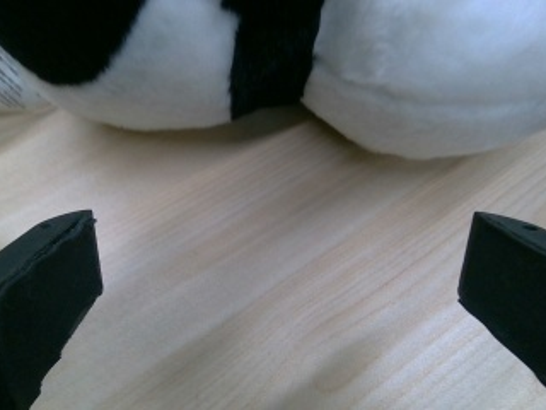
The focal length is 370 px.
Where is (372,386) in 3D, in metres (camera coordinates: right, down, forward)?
(0.033, 0.061, 0.126)

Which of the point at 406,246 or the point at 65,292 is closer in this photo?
the point at 65,292

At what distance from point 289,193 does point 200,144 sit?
0.150 feet

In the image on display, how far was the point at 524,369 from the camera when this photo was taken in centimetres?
13.2

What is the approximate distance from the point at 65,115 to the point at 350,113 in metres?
0.13

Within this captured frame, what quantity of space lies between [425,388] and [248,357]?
6.0 cm

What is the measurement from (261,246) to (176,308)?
0.129 ft

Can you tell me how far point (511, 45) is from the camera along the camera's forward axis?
0.10 m

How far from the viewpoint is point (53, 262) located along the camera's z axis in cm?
6.6

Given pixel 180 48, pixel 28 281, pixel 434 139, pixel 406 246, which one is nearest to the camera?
pixel 28 281

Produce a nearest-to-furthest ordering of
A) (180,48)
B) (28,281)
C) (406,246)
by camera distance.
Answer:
(28,281) → (180,48) → (406,246)

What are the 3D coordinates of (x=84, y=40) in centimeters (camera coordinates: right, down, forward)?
(-5.0, -4.4, 9.4)

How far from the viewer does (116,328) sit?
0.413 feet

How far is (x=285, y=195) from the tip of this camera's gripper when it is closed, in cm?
4.4

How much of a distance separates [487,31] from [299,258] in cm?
9.1

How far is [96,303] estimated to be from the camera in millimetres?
129

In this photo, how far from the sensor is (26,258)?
0.06m

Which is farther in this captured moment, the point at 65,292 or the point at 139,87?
the point at 139,87

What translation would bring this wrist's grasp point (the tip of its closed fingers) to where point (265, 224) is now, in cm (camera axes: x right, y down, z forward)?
(-0.5, 0.1, 3.6)

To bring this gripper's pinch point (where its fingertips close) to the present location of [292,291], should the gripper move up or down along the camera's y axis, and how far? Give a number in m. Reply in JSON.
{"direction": "down", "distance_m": 0.026}

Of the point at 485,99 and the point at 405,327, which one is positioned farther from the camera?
the point at 405,327

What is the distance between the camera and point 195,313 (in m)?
0.13

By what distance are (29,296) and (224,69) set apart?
82 mm

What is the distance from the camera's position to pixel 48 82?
10.9 centimetres

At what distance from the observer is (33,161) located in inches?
6.00

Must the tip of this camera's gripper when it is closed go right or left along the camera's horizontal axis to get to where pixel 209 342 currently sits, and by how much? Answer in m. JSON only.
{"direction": "left", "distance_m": 0.024}

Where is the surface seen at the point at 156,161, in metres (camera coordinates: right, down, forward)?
(-0.051, -0.019, 0.158)
